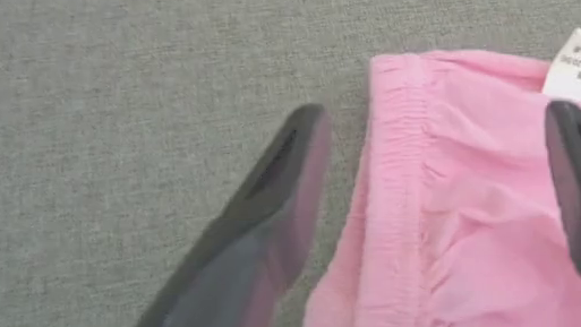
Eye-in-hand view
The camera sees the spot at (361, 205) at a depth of 18cm.
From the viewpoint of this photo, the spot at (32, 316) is 20cm away.
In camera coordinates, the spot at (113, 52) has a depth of 23cm.
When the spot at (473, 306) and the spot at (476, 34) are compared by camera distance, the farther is the spot at (476, 34).
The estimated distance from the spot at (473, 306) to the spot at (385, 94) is 7cm.
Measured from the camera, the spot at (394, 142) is 18cm away.
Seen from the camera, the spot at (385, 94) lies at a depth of 18cm.
